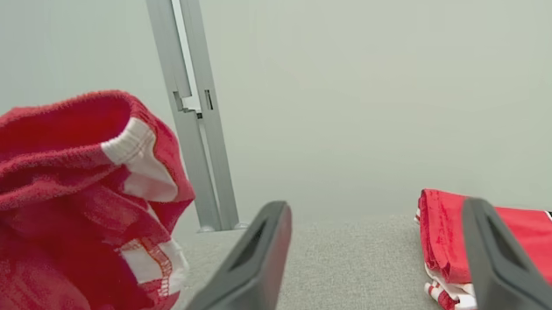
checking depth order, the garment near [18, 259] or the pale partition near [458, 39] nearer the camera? garment
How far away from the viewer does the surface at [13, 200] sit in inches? 8.3
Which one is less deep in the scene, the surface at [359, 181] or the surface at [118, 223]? surface at [118, 223]
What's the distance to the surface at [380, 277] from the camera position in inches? 15.7
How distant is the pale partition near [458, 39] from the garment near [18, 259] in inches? 28.0
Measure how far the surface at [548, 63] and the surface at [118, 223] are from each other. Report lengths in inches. 30.4
